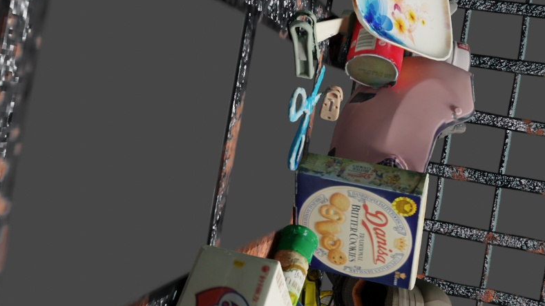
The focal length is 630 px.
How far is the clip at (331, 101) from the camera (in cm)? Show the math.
Edge pixels: (336, 85), (326, 120)
True span parallel to the image plane ~ 4.4 cm
Span in the image = sqrt((336 - 326)**2 + (120 - 85)**2) = 36 px
Depth = focal length * true span / span in the image = 630 * 4.4 / 36 = 77.0 cm
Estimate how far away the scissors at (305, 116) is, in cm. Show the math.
Edge pixels: (321, 65), (289, 169)
True span parallel to the image plane ~ 11.9 cm
Span in the image = sqrt((321 - 289)**2 + (169 - 65)**2) = 109 px
Depth = focal length * true span / span in the image = 630 * 11.9 / 109 = 68.8 cm
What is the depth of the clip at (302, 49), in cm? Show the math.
Edge pixels: (301, 10), (304, 78)
True span parallel to the image plane ~ 6.6 cm
Span in the image = sqrt((304 - 301)**2 + (78 - 10)**2) = 68 px
Depth = focal length * true span / span in the image = 630 * 6.6 / 68 = 61.1 cm
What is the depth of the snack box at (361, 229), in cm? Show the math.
Edge pixels: (295, 207), (423, 230)
True span parallel to the image plane ~ 14.8 cm
Span in the image = sqrt((423 - 295)**2 + (230 - 207)**2) = 130 px
Depth = focal length * true span / span in the image = 630 * 14.8 / 130 = 71.7 cm
